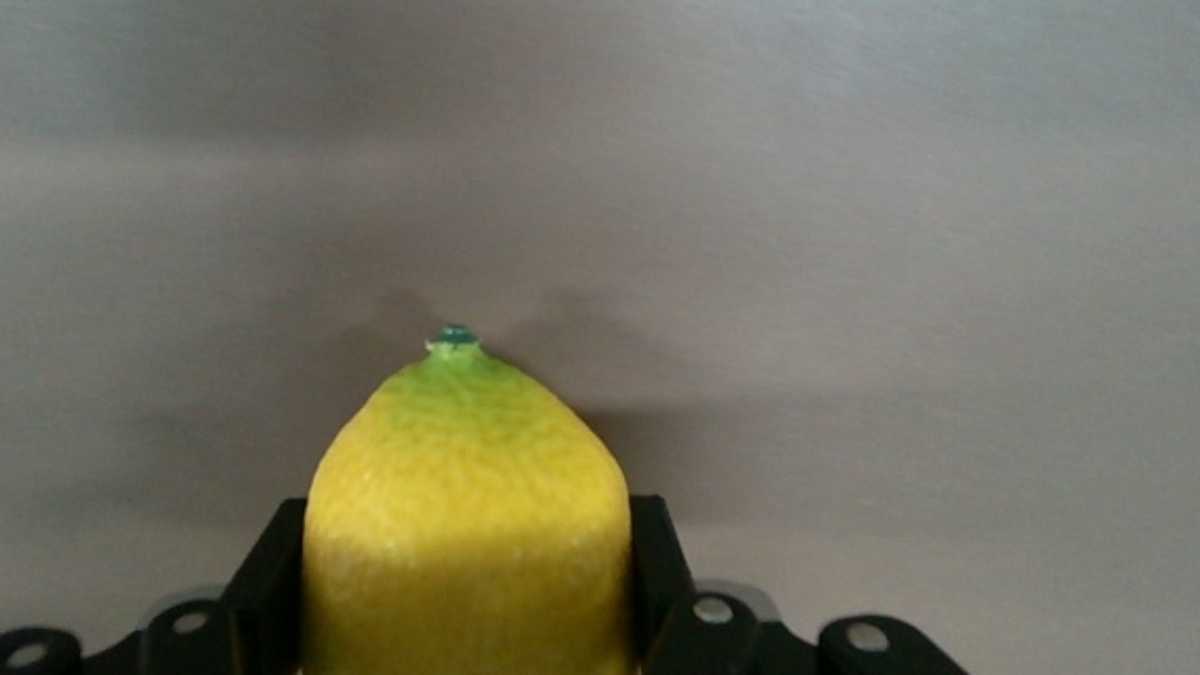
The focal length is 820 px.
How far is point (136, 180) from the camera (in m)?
0.150
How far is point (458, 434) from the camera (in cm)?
12.5
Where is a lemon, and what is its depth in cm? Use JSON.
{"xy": [468, 546], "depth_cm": 11.4}
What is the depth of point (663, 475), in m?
0.164
